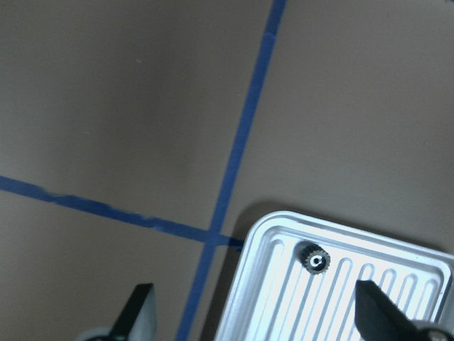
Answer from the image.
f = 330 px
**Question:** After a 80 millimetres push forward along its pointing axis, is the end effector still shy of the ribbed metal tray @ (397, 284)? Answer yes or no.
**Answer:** yes

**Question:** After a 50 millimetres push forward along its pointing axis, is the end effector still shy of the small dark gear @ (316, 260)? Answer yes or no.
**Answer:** yes

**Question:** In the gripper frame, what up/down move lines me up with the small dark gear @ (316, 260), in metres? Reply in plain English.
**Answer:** The up/down move of the end effector in its own frame that lines it up with the small dark gear @ (316, 260) is 0.021 metres down.

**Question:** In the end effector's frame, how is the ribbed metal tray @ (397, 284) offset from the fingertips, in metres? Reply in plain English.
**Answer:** The TCP reaches the ribbed metal tray @ (397, 284) after a tool-frame translation of 0.127 metres right, 0.046 metres down and 0.107 metres forward.

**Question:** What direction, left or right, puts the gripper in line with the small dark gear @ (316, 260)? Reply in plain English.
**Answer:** Compared with the jaws, the small dark gear @ (316, 260) is off to the right.

